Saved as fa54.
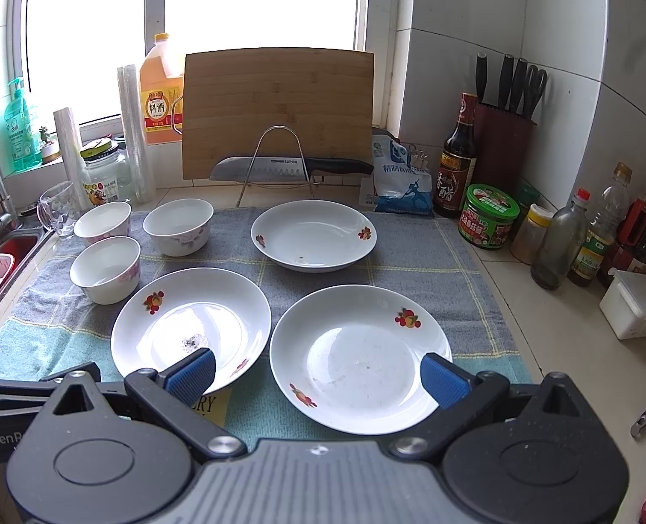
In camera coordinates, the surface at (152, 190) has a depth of 24in.
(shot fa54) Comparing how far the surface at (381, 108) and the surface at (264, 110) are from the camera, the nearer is the surface at (264, 110).
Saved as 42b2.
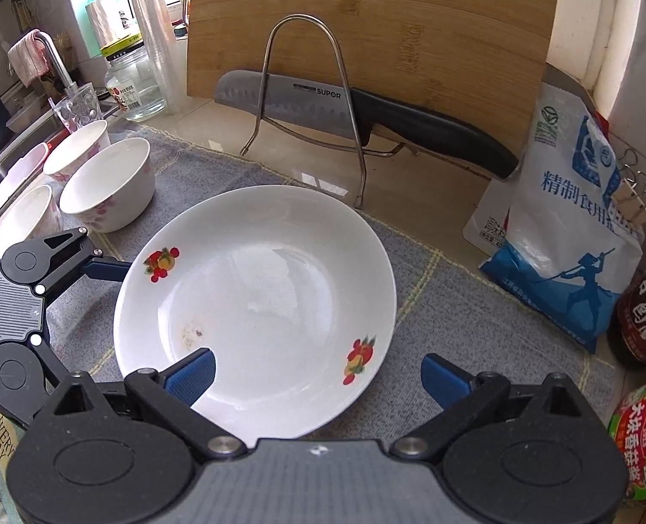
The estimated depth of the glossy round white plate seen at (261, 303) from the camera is 9in.
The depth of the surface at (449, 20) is 6in.
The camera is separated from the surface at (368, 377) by 6in.
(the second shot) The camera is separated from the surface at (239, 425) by 6in.
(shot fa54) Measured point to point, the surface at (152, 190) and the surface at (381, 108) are 21in apart.
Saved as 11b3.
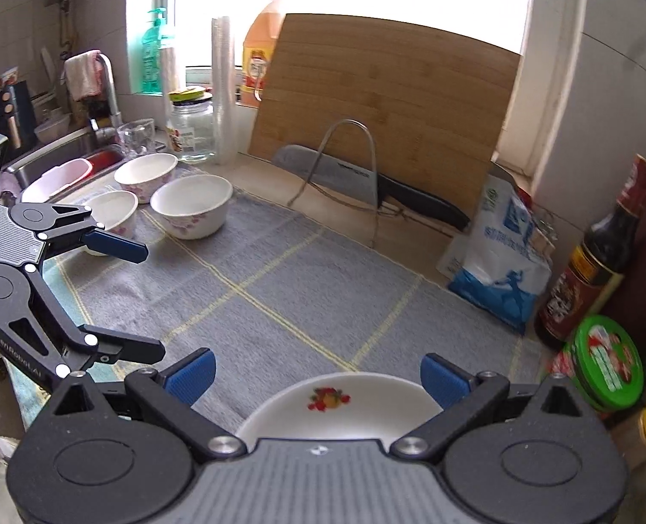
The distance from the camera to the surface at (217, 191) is 17in.
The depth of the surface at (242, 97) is 22in.
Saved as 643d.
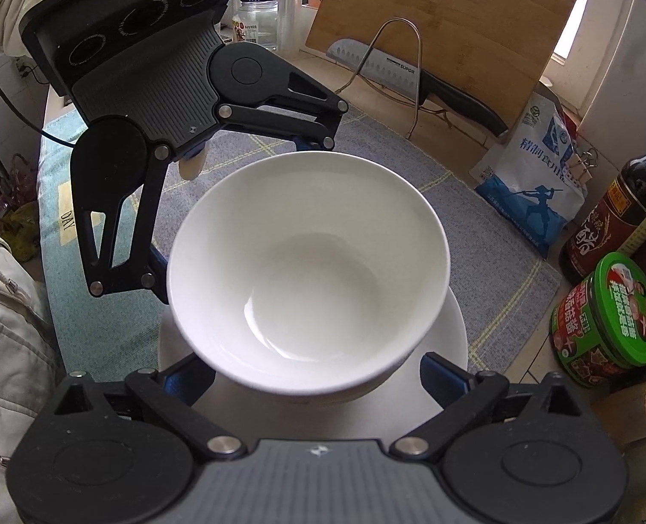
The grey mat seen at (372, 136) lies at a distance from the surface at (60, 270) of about 15in.
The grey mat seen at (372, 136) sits 15in from the camera.
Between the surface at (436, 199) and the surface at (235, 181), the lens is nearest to the surface at (235, 181).
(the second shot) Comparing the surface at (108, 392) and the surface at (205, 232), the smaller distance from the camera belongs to the surface at (108, 392).
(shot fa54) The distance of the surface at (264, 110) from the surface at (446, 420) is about 23in.
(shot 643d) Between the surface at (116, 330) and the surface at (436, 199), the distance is 13in.
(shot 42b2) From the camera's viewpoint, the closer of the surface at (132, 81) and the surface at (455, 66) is the surface at (455, 66).
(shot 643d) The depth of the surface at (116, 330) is 8in.
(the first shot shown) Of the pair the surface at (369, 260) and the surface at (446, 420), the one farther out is the surface at (369, 260).
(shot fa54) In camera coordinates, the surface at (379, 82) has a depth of 25in.
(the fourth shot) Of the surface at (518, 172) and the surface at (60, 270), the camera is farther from the surface at (518, 172).
